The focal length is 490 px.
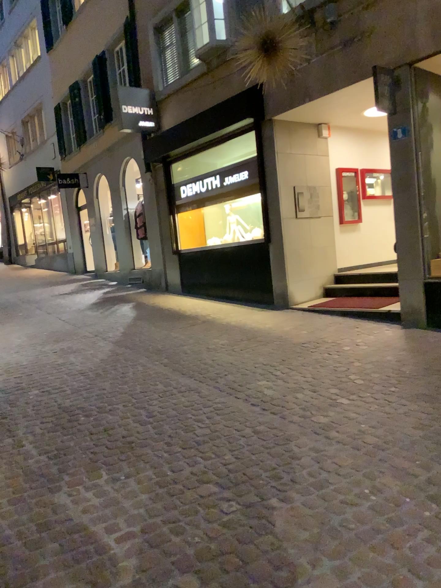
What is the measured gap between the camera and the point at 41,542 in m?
2.22

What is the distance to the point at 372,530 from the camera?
222 cm

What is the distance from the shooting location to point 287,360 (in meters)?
4.87

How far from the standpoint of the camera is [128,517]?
2.39 metres

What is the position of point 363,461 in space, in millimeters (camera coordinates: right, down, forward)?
(841, 1021, 2846)

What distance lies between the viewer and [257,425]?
3438mm

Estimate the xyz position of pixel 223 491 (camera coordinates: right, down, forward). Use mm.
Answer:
(18, 1084, 2578)

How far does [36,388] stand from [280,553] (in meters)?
3.01

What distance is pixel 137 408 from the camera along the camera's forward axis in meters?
3.83

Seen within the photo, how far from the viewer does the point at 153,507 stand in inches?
96.9

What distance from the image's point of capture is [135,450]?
3.12 meters

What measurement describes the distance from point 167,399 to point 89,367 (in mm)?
1323

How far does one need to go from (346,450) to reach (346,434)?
23cm

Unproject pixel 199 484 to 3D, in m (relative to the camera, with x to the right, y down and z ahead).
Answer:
(-0.11, 1.08, 2.66)

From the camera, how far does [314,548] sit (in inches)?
83.0

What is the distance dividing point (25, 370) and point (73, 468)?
2.36m
